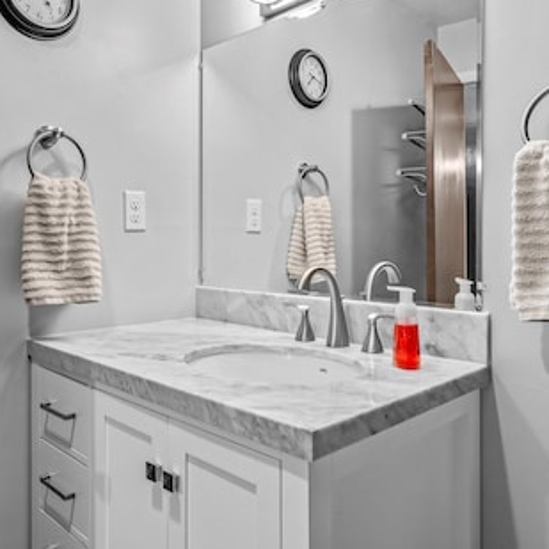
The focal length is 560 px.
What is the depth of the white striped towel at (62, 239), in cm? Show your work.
Edge pixels: (60, 176), (59, 305)
Actual size ≈ 35.1 cm
Size in pixels = √((60 − 59)² + (305 − 176)²) = 129 px
Depth = focal length × actual size / size in pixels = 560 × 35.1 / 129 = 152.4 cm
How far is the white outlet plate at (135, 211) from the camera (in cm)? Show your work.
Edge pixels: (135, 190), (135, 232)
Actual size ≈ 13.8 cm
Size in pixels = 232 − 190 = 42 px
Depth = focal length × actual size / size in pixels = 560 × 13.8 / 42 = 184.0 cm
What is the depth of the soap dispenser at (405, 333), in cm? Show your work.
Edge pixels: (406, 286), (406, 370)
Actual size ≈ 18.3 cm
Size in pixels = 370 − 286 = 84 px
Depth = focal length × actual size / size in pixels = 560 × 18.3 / 84 = 122.0 cm
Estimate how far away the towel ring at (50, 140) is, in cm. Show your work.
Edge pixels: (25, 156), (86, 156)
Actual size ≈ 17.6 cm
Size in pixels = 86 − 25 = 61 px
Depth = focal length × actual size / size in pixels = 560 × 17.6 / 61 = 161.6 cm
